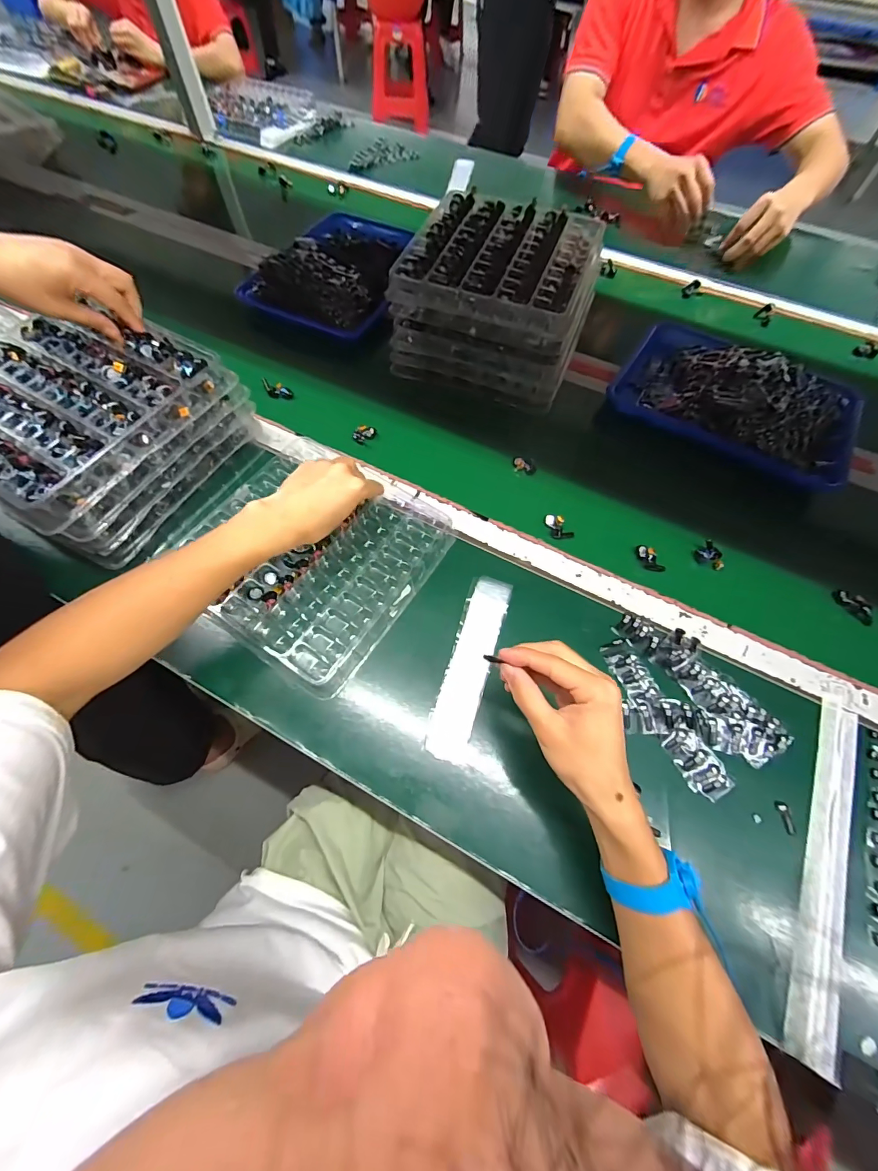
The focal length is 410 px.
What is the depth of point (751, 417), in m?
0.583
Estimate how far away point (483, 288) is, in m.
0.568
